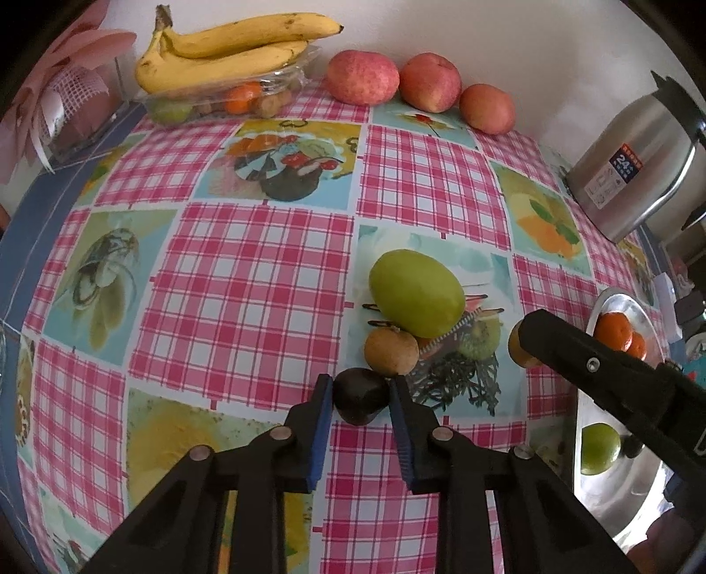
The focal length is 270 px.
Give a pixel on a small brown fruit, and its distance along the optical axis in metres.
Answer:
(391, 352), 0.123 metres

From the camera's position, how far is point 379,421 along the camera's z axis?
0.428 ft

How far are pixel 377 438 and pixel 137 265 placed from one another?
18.5 centimetres

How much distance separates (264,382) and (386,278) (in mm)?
79

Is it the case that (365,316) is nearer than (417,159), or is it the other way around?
(365,316)

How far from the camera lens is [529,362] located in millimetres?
102

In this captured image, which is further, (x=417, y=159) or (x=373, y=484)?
(x=417, y=159)

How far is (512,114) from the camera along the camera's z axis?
0.715ft

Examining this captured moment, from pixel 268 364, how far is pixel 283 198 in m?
0.109

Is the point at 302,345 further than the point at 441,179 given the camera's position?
No

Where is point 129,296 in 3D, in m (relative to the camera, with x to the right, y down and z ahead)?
(-0.147, -0.009, 0.128)

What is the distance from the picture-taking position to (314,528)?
10.4 centimetres

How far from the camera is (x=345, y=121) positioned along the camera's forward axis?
0.697ft

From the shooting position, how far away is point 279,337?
13.8cm

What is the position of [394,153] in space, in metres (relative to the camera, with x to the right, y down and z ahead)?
(0.031, -0.131, 0.199)

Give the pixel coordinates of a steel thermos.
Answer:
[636,163]

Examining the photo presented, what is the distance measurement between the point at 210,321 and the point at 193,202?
0.094 m

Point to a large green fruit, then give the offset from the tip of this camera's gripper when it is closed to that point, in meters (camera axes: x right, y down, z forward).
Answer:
[416, 292], offset (0.027, -0.043, -0.009)

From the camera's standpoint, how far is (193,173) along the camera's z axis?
16.4 cm

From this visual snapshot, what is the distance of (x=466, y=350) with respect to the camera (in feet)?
0.495
